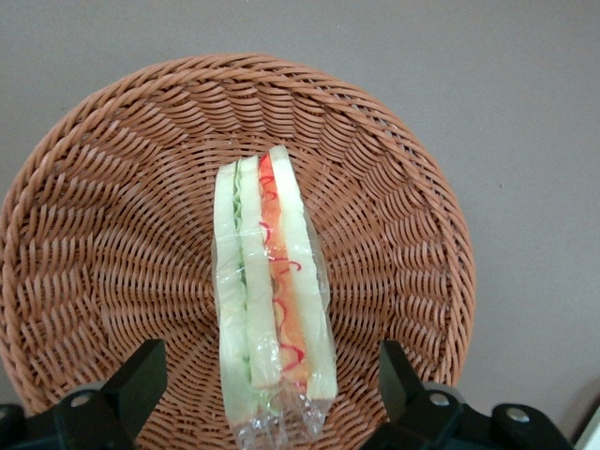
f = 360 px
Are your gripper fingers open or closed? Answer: Open, spread apart
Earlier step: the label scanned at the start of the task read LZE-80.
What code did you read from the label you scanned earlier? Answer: The label read LZE-80.
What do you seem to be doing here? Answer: I seem to be picking up or placing an item in a round container.
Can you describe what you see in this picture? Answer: A sandwich in clear plastic wrap lies in a round brown woven basket on a grey surface, with two black gripper fingers at the bottom edge.
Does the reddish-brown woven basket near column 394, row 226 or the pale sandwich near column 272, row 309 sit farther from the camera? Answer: the reddish-brown woven basket
